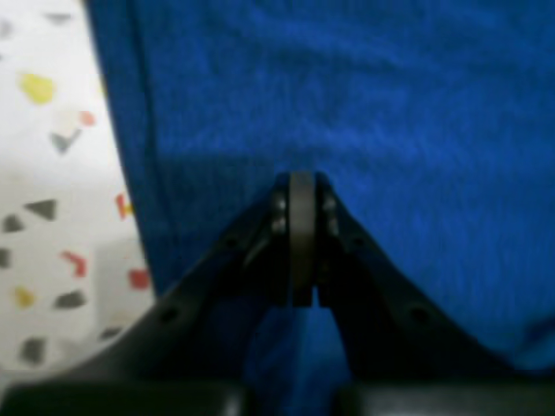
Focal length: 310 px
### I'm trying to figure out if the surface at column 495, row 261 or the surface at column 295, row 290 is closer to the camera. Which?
surface at column 295, row 290

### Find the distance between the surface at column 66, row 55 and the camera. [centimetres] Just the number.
11.8

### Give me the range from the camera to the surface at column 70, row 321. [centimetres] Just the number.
13.1

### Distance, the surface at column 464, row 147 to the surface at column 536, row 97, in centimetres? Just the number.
4.0

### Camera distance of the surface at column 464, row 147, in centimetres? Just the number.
13.5

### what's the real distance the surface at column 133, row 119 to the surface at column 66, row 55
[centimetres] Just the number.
3.1

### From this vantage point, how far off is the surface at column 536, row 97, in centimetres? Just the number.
13.3

